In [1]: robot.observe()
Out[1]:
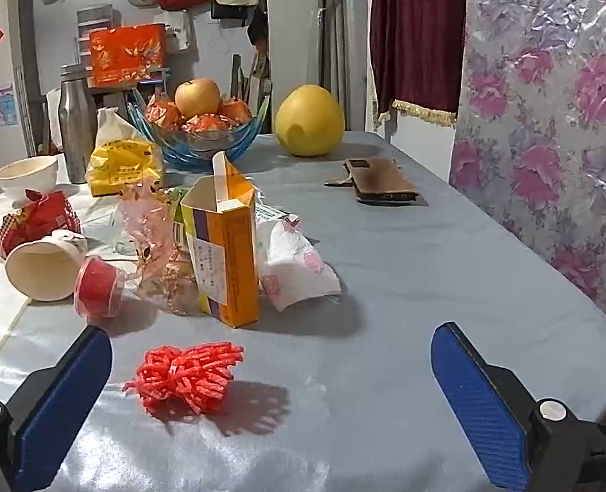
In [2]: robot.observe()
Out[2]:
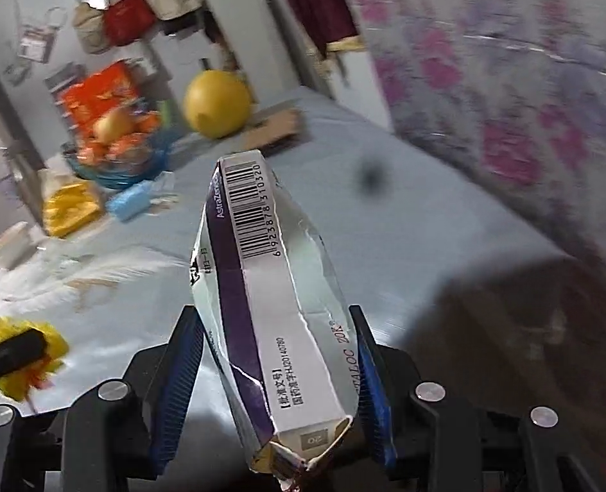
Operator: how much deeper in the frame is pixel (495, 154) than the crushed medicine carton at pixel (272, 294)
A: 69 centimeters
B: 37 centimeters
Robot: B
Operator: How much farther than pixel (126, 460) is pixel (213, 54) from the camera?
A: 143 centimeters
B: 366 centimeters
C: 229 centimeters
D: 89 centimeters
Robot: C
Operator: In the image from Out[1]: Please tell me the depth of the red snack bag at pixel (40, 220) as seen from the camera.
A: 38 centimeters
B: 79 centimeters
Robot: A
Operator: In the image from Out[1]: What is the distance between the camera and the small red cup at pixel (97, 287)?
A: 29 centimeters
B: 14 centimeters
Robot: A
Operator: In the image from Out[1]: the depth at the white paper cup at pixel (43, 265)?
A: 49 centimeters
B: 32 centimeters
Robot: B
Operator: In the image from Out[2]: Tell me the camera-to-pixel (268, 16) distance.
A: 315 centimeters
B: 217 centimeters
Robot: B
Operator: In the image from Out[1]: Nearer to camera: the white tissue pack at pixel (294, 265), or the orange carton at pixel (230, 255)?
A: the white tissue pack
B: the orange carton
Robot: B
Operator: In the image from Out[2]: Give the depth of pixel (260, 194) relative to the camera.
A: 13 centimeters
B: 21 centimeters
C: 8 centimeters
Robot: A
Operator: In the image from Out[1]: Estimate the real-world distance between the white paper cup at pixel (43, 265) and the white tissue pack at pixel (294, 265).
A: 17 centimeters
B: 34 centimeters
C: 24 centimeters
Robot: C
